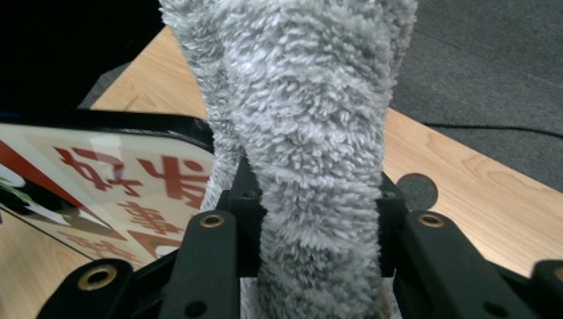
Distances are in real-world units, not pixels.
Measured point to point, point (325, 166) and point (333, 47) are 2.9 centimetres apart.
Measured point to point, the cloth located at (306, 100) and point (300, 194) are 2.4 centimetres apart.
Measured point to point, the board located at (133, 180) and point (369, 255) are 14.8 centimetres apart.
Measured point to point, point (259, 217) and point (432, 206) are 33.0 centimetres apart.
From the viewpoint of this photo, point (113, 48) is 118.4 centimetres away.
